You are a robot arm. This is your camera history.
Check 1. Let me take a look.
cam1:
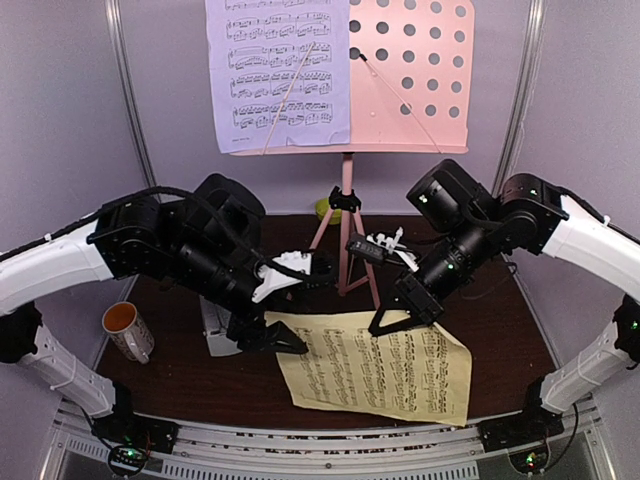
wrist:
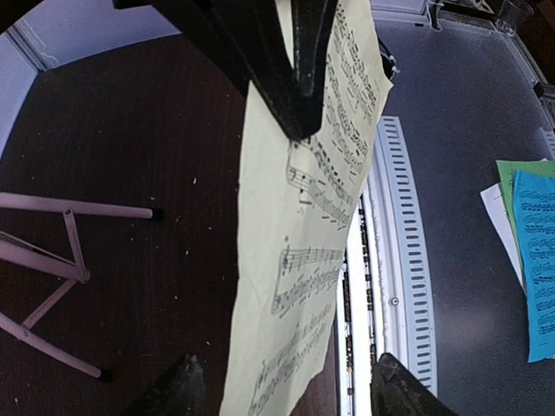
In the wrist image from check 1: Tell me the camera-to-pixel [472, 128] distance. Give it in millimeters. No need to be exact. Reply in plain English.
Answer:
Somewhere near 427 mm.
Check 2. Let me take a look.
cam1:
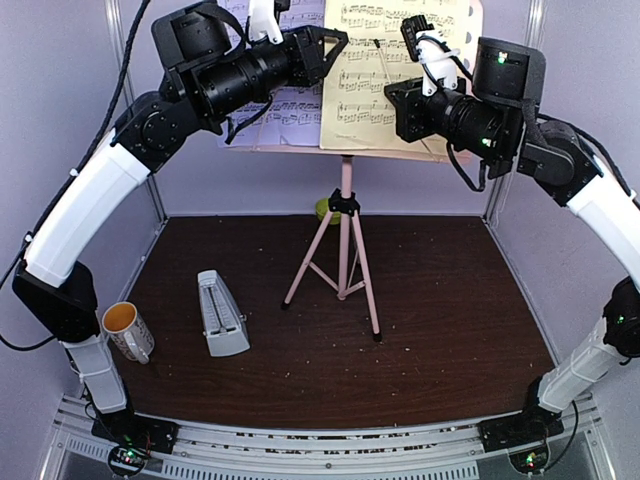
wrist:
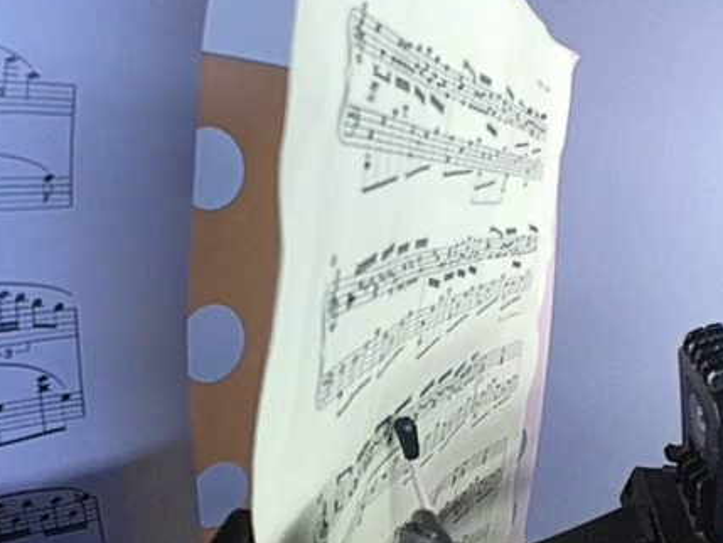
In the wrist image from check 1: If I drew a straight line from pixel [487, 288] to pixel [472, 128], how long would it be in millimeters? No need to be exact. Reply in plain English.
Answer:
Roughly 268 mm.
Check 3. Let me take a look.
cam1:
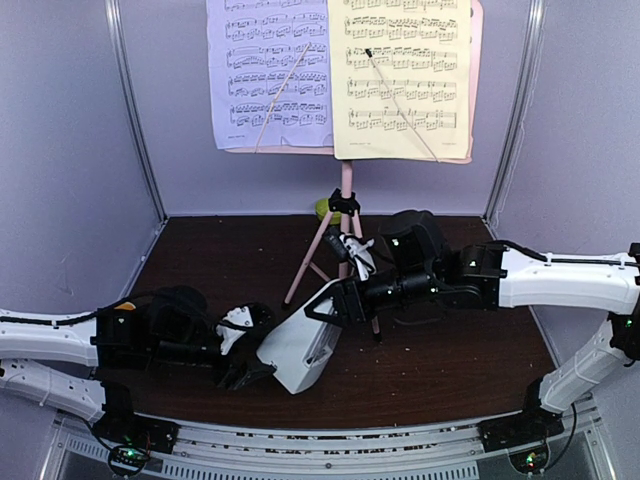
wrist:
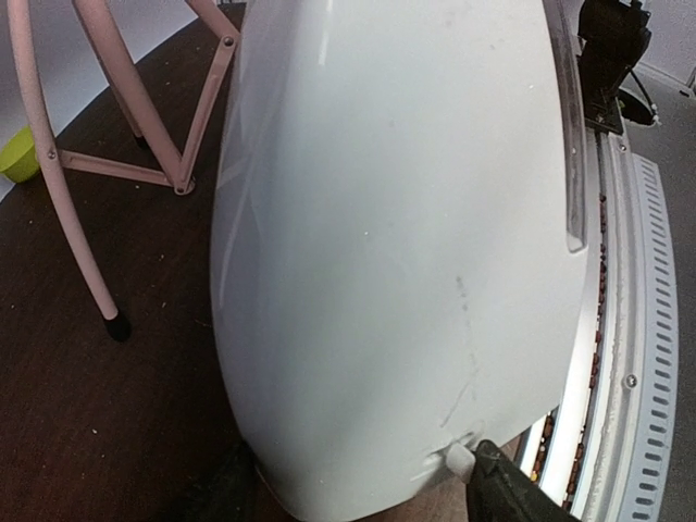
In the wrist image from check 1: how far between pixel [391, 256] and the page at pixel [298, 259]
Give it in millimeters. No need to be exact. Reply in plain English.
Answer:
Around 281 mm.
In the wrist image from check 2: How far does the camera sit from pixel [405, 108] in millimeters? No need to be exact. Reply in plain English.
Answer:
That's 97 mm.
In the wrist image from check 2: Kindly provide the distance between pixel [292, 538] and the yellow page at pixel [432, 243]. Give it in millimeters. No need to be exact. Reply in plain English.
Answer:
It comes to 63 mm.
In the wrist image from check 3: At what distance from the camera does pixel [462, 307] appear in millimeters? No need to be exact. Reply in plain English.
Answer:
The camera is 67 mm from pixel [462, 307].
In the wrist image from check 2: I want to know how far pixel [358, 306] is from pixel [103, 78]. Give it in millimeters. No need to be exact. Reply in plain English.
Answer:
71 mm
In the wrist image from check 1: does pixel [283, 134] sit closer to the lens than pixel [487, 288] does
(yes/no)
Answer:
yes
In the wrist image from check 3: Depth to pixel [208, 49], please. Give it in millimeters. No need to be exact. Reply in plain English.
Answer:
It's 499 mm away.
